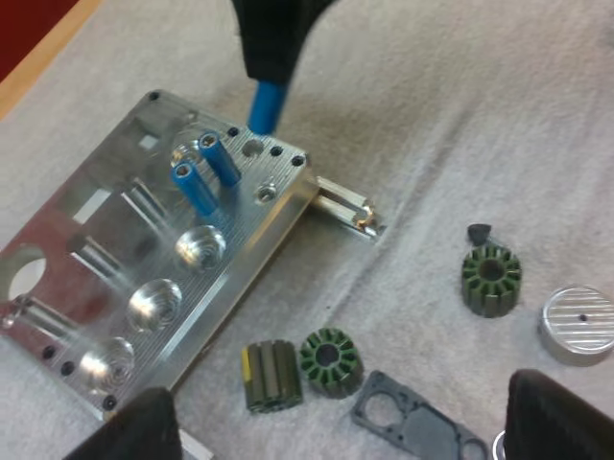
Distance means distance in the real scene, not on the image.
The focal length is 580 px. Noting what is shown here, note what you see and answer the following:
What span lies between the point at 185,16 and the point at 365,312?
40.2cm

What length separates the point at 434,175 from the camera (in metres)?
0.48

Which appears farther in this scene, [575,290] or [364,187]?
[364,187]

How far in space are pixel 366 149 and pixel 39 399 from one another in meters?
0.33

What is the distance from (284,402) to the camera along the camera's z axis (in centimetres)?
39.1

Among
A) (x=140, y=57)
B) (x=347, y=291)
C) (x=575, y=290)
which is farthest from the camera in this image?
(x=140, y=57)

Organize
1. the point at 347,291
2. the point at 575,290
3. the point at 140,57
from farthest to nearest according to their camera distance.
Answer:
the point at 140,57 → the point at 347,291 → the point at 575,290

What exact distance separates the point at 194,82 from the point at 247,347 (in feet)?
0.99

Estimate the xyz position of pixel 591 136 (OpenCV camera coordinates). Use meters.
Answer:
(0.215, -0.082, 0.466)

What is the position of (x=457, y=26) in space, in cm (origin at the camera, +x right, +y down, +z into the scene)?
(13.0, -20.1, 55.2)

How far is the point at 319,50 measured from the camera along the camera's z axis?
57.2 centimetres

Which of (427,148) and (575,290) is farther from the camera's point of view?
(427,148)

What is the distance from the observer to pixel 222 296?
0.42 m

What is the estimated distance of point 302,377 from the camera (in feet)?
1.36

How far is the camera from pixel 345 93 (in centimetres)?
53.9

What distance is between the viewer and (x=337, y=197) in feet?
1.54

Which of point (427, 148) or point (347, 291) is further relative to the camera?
point (427, 148)

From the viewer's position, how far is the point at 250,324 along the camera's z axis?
0.45 meters

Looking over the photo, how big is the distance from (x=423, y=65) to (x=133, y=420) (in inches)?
19.92

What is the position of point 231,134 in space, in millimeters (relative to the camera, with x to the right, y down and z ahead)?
(-71, -87, 478)

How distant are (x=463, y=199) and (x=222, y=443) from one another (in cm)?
25.6

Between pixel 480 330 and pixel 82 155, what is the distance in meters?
0.40

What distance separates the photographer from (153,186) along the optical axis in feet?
1.53
